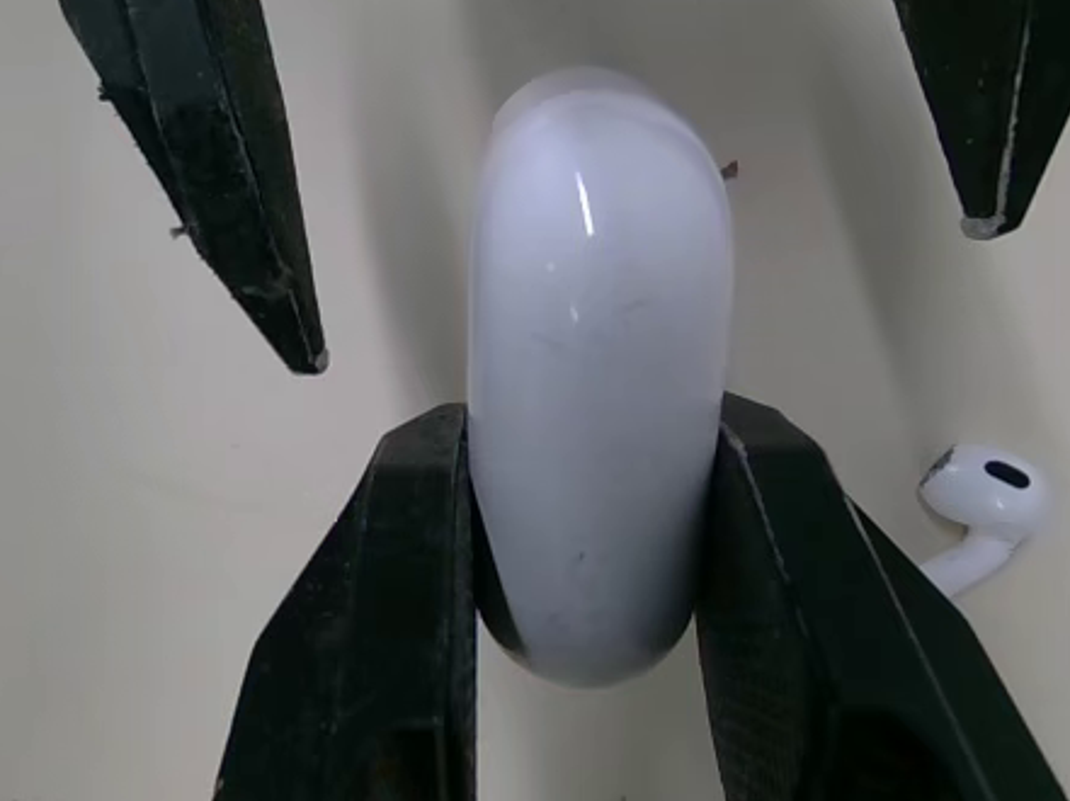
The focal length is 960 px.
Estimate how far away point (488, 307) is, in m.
0.075
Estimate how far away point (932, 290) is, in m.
0.173
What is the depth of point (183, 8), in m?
0.085
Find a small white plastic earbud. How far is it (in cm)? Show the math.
Position in the image: (981, 486)
Edges: (929, 469), (1011, 555)
Size in the image = √((1011 - 929)² + (555 - 469)²) = 119 px
True size ≈ 1.9 cm
Distance from the camera = focal length · true size / size in the image = 960 · 1.9 / 119 = 15.3 cm
